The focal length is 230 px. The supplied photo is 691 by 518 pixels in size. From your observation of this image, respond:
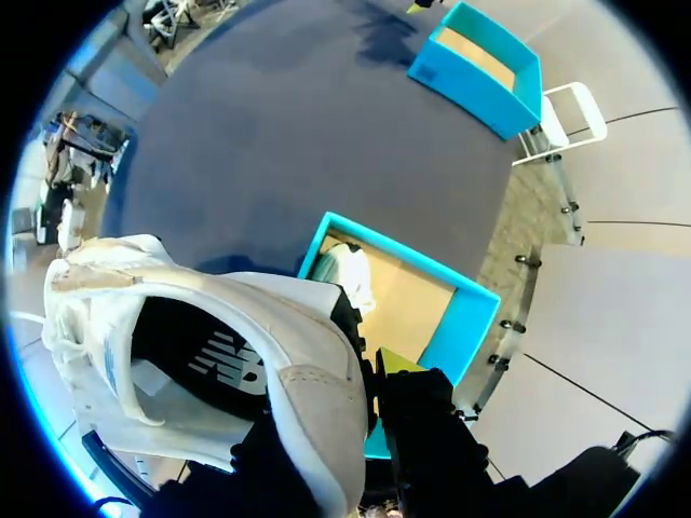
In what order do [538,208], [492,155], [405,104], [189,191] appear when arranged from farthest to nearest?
[538,208] > [492,155] > [405,104] > [189,191]

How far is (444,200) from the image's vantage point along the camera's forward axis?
0.434 m

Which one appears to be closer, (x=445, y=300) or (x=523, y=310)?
(x=445, y=300)

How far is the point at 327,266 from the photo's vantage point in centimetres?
35.1

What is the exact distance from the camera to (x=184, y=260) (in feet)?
1.202

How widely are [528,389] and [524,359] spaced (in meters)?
0.230

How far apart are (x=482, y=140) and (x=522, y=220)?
129.6cm

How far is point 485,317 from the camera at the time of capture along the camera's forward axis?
0.331 m

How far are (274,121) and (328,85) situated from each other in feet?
0.462

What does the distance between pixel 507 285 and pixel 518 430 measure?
3.540ft

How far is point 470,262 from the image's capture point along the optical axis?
458mm

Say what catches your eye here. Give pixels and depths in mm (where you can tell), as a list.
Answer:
- shoebox (459, 323): 391 mm
- sneaker (216, 356)

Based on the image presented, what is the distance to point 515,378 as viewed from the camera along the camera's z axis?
123.0 cm

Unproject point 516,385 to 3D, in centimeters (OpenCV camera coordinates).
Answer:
(112.5, 87.0, 118.9)

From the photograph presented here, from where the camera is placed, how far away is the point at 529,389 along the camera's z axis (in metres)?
1.067

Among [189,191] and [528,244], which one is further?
[528,244]

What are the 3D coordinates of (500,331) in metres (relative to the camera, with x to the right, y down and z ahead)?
(1.050, 0.499, 1.431)

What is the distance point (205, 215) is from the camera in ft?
1.200
